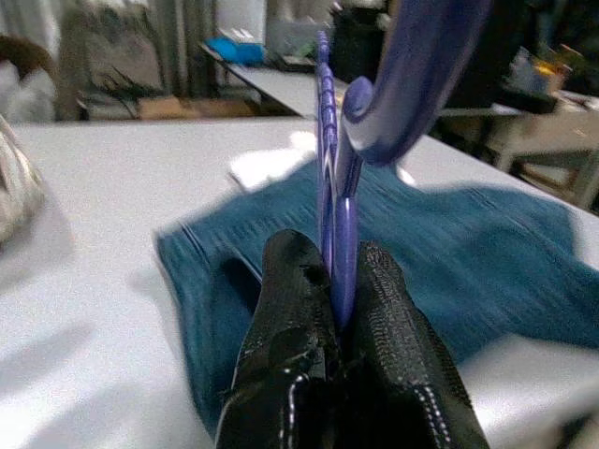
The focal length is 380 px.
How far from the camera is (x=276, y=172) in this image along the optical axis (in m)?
0.49

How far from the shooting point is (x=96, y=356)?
0.808 ft

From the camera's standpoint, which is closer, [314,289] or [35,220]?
[314,289]

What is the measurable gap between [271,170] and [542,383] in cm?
35.7

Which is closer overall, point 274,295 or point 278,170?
point 274,295

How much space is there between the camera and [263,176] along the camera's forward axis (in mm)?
479

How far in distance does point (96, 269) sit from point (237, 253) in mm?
162

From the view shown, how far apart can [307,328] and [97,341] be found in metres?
0.25

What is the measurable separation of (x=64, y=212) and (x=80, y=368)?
225mm

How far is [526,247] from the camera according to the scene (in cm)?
28.2

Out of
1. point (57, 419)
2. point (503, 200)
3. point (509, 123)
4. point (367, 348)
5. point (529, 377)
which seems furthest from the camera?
point (509, 123)

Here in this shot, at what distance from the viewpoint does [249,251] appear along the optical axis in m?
0.29

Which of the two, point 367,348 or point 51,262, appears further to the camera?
point 51,262

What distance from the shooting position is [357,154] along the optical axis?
0.06 meters

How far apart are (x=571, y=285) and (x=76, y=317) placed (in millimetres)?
355

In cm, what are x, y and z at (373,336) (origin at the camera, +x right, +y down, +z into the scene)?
(1.2, 1.8, 6.1)

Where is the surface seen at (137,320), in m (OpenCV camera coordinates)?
(-0.115, 0.068, 0.276)

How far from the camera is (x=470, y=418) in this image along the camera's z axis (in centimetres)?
5.3

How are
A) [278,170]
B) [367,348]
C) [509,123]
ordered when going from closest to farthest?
[367,348] < [278,170] < [509,123]

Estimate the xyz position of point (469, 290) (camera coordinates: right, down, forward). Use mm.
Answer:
(116, 43, 255)

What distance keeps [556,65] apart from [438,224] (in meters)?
1.20

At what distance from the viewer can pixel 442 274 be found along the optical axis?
25.1cm

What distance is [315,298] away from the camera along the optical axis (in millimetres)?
67
